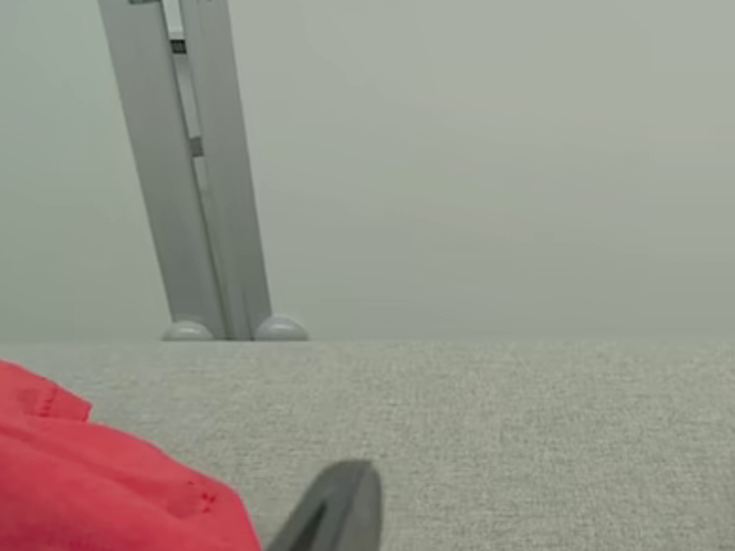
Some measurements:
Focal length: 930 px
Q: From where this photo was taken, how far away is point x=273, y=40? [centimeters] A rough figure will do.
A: Somewhere near 66cm.
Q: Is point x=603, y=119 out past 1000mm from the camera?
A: No
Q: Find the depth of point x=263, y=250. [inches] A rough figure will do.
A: 29in.
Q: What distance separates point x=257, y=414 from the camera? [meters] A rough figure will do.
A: Estimated at 0.36m.
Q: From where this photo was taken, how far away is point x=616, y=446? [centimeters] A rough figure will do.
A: 32cm, roughly.
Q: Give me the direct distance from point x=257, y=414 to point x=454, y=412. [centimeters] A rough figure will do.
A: Approximately 7cm.
